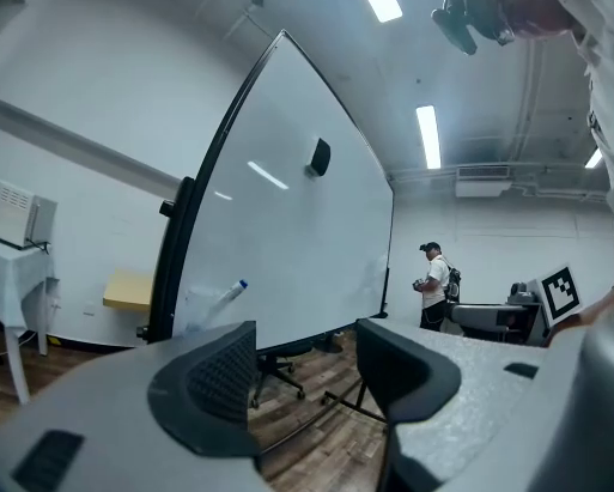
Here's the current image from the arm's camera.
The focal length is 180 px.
<question>which is nearer, the spot at pixel <301, 134> or the spot at pixel <450, 242></question>
<answer>the spot at pixel <301, 134></answer>
<question>Can you measure the spot at pixel <301, 134> to the spot at pixel <285, 342>?</question>
<answer>approximately 57.6 centimetres</answer>
<question>Range to the spot at pixel <168, 110>?</question>
<answer>approximately 100.7 centimetres</answer>
<question>For the spot at pixel <451, 152> and the spot at pixel <287, 113>, which is farther from the camera?</question>
<answer>the spot at pixel <451, 152></answer>
<question>Quick one: depth of the spot at pixel <285, 342>?</question>
<answer>approximately 46.5 centimetres</answer>
<question>From this vantage point, how far off is the spot at pixel <397, 133>?</question>
<answer>approximately 243.4 centimetres</answer>
<question>What's the 3D distance the spot at pixel <450, 242> to the spot at pixel <287, 113>?</question>
<answer>approximately 385.4 centimetres</answer>
